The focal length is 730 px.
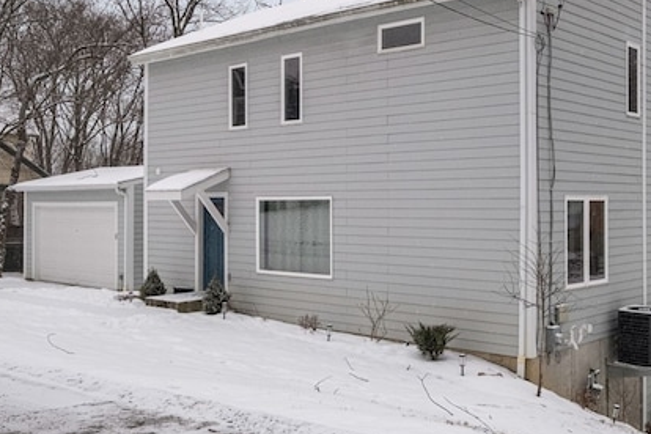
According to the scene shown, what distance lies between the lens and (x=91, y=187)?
18.0 metres

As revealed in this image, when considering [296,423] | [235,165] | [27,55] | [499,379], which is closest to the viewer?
[296,423]

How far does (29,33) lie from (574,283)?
2363cm

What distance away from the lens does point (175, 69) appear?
1537cm

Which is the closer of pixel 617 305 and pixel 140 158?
pixel 617 305

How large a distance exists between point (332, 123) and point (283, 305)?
3.36 m

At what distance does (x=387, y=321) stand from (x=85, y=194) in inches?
396

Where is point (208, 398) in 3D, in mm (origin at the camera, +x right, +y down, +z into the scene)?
(-1229, 1918, 7982)

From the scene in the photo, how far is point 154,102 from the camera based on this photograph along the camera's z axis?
625 inches

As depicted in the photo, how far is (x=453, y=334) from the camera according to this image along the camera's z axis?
10578 millimetres

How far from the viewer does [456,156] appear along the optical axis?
34.6 feet

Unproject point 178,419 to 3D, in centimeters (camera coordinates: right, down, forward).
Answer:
(-139, 192, 723)

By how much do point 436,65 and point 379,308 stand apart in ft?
12.7

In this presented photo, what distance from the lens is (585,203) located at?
10.9 m

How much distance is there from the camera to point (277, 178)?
1315cm

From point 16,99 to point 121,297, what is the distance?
17.1 metres

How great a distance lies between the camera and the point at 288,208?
1306 cm

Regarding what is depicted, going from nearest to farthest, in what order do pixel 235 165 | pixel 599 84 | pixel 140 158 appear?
pixel 599 84
pixel 235 165
pixel 140 158

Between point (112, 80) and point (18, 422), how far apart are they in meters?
24.6

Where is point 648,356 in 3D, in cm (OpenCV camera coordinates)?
(498, 215, 1107)

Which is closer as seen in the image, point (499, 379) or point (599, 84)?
point (499, 379)

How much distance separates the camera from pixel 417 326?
10.9m

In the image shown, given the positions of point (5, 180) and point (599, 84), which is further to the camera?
point (5, 180)
